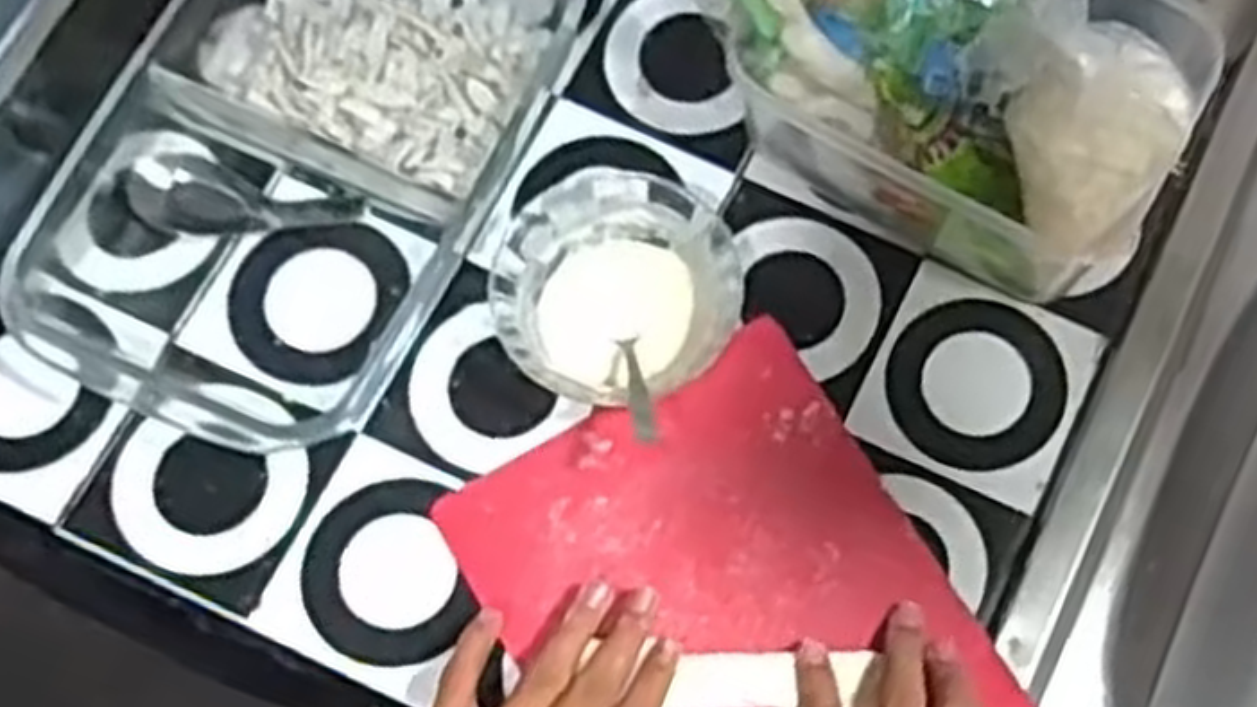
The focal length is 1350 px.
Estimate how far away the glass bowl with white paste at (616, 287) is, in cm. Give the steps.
Edges: (488, 292), (744, 292)
Actual size ≈ 11.9 cm
Apparent size = 744 − 488 = 256 px
Depth = focal length × actual size ÷ apparent size = 1350 × 11.9 ÷ 256 = 62.8 cm
